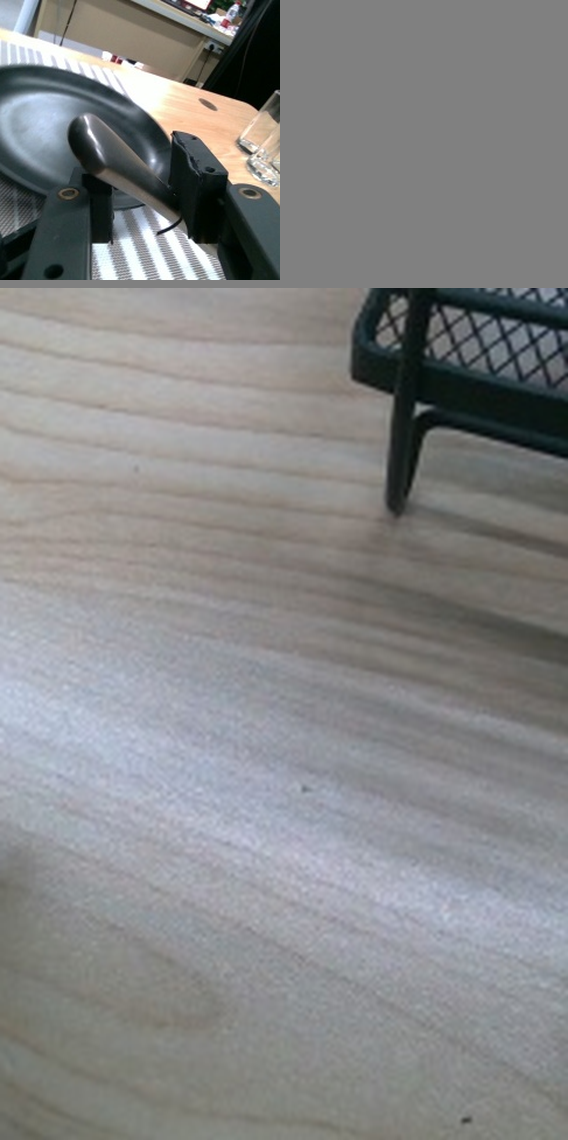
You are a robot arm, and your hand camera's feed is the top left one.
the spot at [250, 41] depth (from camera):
1496 mm.
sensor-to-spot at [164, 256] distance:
200 mm.
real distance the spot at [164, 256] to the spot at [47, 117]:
176 mm.
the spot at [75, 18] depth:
1462 mm.
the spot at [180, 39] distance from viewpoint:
1842 mm.
